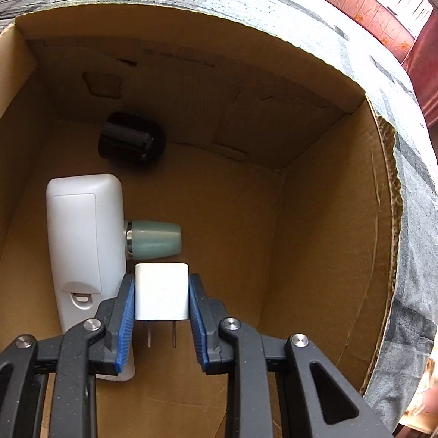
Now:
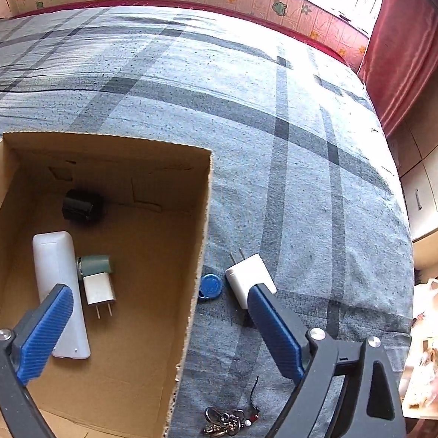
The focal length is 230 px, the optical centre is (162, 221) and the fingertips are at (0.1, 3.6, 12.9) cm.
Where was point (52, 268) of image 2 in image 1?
[85, 238]
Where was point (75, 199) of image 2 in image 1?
[123, 127]
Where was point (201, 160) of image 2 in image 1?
[348, 99]
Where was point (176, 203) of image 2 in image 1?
[274, 153]
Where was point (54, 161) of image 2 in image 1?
[98, 61]
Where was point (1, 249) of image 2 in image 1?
out of view
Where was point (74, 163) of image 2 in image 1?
[132, 64]
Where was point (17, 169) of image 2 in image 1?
[30, 76]
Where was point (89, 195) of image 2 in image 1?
[145, 123]
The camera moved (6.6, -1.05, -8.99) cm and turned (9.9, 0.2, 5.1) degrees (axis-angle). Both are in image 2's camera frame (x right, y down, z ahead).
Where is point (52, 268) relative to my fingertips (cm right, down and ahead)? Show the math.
Same point in image 1: (85, 238)
Lens distortion: too large to triangulate
Depth ≈ 20.0 cm
Right of the camera ≈ -10.5 cm
Down from the camera ≈ 4.5 cm
Offset = (right, down, depth) - fingertips = (-10.5, 4.5, 20.0) - (0.1, 3.6, 12.9) = (-10.6, 0.9, 7.1) cm
Between the fingers? no
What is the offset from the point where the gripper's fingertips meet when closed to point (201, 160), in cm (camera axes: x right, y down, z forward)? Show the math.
Same point in image 1: (348, 99)
Lens distortion: too large to triangulate
Depth ≈ 18.4 cm
Right of the camera = (x - centre x) * depth / focal length = (201 - 162) * 18.4 / 230 = 3.1 cm
Down from the camera = (y - centre y) * depth / focal length = (160 - 221) * 18.4 / 230 = -4.9 cm
Offset = (right, down, depth) - fingertips = (3.1, -4.9, 18.4) - (0.1, 3.6, 12.9) = (3.0, -8.5, 5.5) cm
Between the fingers? no
